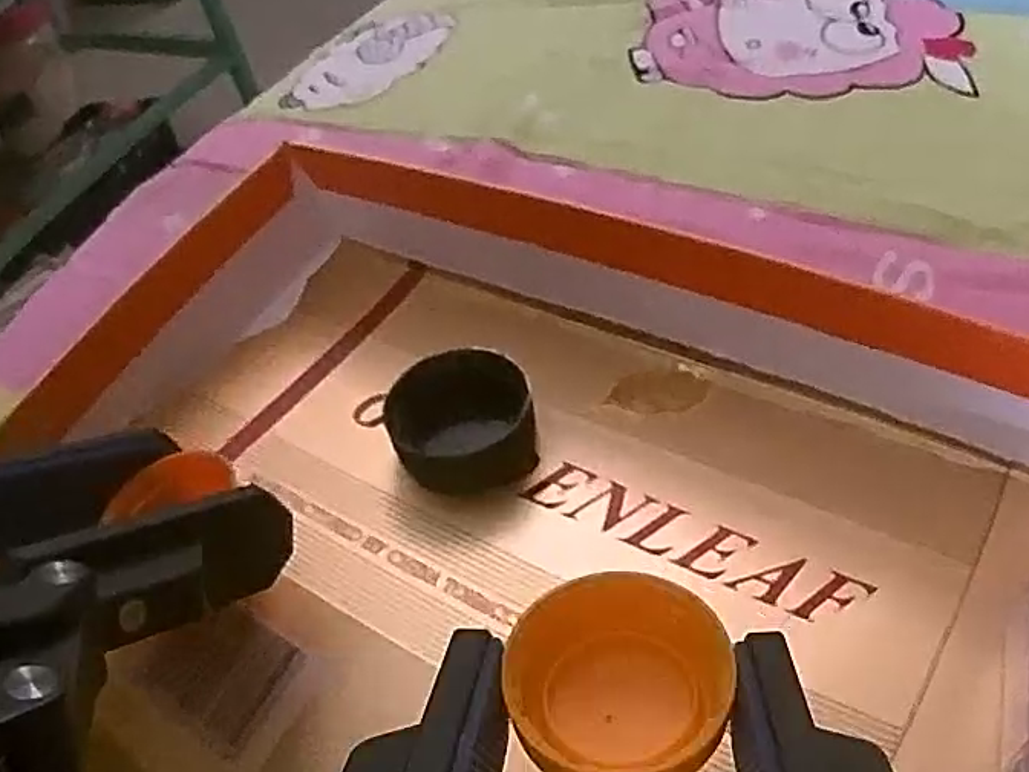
Query: If the arm picks up the orange cap located at (622, 667) and sets it down on the black cap located at (460, 411), is its sideways motion in the image rightward?
Result: no
Query: Subtracting the camera distance of the black cap located at (460, 411) from that of the orange cap located at (622, 667), is the result negative or positive?
Result: negative
Query: If objects in the photo were listed from top to bottom, which of the black cap located at (460, 411) or the orange cap located at (622, 667) would come later?
Result: the orange cap
Query: An arm moving in from the image's right side grabs the first object it reaches horizontally. Which is it, the orange cap located at (622, 667) or the black cap located at (460, 411)?
Result: the orange cap
Query: With depth measured from the camera, does `depth(the orange cap located at (622, 667)) < depth(the black cap located at (460, 411))` hold?
Result: yes
